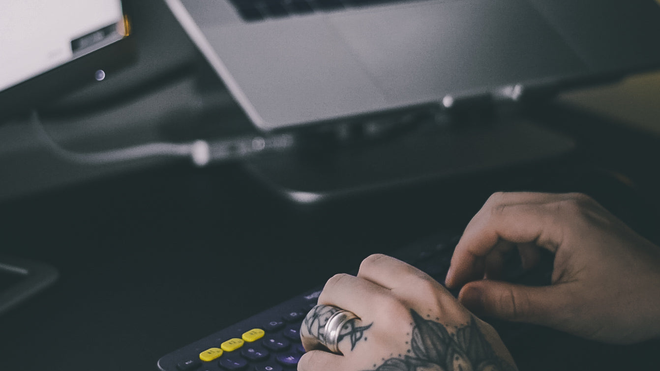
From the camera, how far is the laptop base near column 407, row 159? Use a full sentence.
The depth of the laptop base near column 407, row 159 is 87.5 cm.

